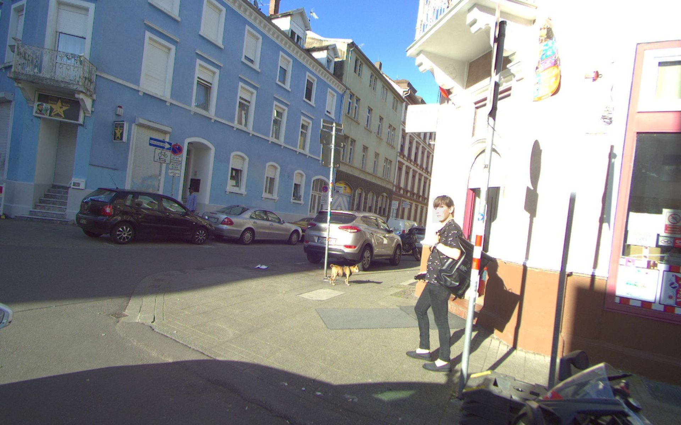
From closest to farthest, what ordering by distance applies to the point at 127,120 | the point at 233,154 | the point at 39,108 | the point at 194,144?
1. the point at 39,108
2. the point at 127,120
3. the point at 194,144
4. the point at 233,154

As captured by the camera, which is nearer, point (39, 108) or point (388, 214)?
point (39, 108)

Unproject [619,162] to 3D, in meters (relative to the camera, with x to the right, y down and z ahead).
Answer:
(3.27, -0.68, 4.12)

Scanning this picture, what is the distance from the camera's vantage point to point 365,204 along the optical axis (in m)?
32.3

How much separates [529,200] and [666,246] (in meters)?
1.46

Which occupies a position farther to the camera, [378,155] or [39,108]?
[378,155]

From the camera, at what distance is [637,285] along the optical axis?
13.2 feet

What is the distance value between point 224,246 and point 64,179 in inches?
262

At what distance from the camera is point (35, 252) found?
7.13 m

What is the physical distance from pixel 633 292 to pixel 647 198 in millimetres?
7164

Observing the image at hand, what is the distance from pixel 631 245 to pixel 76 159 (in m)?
15.0

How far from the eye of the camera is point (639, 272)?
4037 millimetres

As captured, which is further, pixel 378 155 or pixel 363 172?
pixel 378 155

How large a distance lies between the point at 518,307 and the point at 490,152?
2.48 metres

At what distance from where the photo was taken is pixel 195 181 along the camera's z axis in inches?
671

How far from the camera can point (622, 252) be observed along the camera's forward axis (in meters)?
4.07

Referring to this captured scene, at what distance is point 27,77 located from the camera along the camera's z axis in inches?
420

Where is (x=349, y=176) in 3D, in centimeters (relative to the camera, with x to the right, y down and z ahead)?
(59, -358, 2891)

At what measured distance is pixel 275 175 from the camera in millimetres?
21086

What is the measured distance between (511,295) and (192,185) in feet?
52.4

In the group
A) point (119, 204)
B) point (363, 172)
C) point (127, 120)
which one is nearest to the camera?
point (119, 204)

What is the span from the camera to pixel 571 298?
13.9 ft

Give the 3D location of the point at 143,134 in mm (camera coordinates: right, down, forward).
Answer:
(-7776, -3303, 13691)
